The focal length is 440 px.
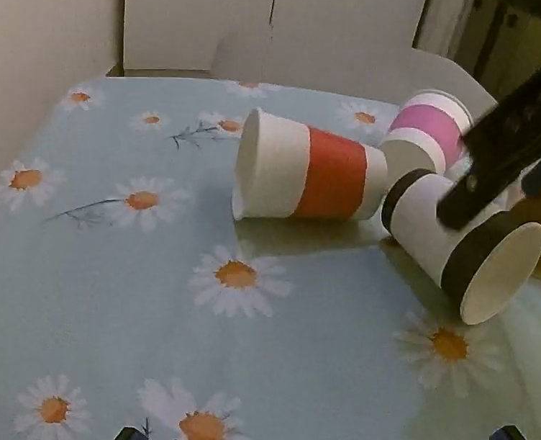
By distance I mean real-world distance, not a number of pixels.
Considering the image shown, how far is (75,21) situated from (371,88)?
86.9cm

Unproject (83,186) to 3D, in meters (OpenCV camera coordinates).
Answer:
(-0.140, -0.030, 0.314)

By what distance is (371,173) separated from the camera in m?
0.28

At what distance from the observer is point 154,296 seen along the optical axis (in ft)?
0.79

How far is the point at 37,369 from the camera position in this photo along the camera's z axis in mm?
195

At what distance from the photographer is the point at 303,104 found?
46.1 cm

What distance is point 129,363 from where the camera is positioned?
0.673 ft

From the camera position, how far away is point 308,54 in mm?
745

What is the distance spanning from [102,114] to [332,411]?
1.144ft

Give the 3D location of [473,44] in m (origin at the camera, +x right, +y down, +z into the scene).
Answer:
(0.555, -0.534, 1.121)

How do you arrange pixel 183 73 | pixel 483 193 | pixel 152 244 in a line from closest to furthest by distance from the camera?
pixel 483 193 < pixel 152 244 < pixel 183 73

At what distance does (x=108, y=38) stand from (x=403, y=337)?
1.45m

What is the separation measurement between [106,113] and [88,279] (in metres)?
0.22

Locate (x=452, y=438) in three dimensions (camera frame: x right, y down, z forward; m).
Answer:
(0.090, 0.106, 0.188)

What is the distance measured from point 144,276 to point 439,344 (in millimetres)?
176

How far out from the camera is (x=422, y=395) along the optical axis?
0.21 meters

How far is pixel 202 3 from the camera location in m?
1.37

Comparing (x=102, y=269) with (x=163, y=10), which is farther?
(x=163, y=10)

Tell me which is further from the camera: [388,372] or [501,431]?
[388,372]

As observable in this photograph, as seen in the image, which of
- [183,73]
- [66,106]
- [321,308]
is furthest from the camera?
[183,73]

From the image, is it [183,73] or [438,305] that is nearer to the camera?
[438,305]

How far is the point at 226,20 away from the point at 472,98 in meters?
0.97

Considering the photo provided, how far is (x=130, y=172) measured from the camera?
0.33 metres
